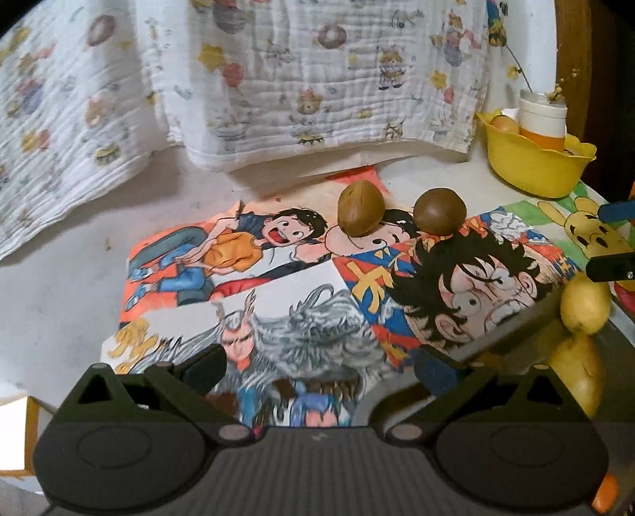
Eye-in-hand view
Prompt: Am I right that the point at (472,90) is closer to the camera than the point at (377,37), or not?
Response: No.

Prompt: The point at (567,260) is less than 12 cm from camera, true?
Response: No.

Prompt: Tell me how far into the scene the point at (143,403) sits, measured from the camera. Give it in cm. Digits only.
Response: 7.8

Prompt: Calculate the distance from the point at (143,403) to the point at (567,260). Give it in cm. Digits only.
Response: 39.8

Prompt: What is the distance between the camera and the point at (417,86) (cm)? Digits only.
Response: 32.3

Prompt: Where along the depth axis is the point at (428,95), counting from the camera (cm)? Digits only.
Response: 33.4

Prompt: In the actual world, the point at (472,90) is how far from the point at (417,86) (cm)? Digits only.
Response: 10.3

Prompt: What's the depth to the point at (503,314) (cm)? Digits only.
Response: 22.9

